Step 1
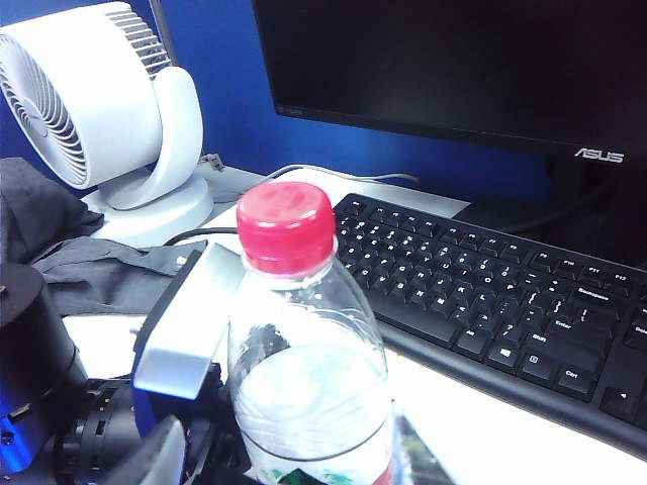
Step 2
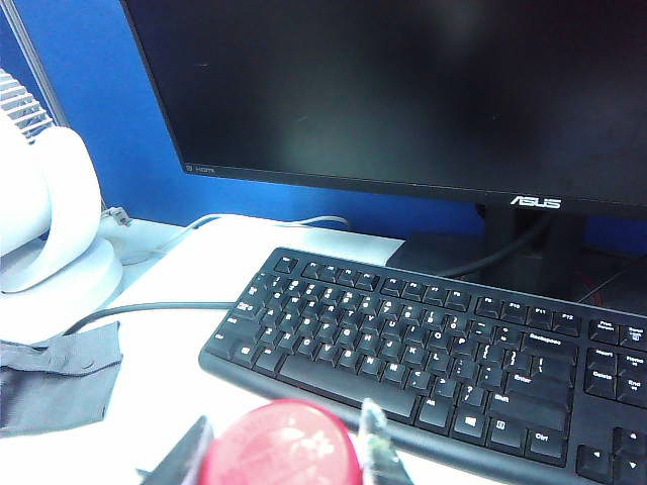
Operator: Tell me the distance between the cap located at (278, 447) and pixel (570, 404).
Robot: approximately 28.4cm
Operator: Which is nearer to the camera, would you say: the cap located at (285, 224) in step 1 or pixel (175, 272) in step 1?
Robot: the cap located at (285, 224) in step 1
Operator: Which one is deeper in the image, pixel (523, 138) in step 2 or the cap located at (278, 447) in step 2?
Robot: pixel (523, 138) in step 2
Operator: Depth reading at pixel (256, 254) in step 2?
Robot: approximately 53.5cm
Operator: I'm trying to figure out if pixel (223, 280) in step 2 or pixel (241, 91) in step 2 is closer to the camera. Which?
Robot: pixel (241, 91) in step 2
